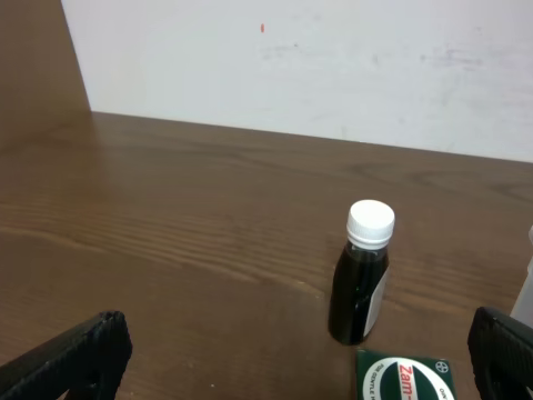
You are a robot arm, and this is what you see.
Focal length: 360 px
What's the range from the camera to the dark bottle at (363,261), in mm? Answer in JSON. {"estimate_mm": 241}
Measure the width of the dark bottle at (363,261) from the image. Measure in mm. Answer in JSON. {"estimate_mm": 35}
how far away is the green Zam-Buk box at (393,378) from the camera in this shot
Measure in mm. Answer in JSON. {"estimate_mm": 228}
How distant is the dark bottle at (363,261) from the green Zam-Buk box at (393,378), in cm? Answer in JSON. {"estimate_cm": 7.5}
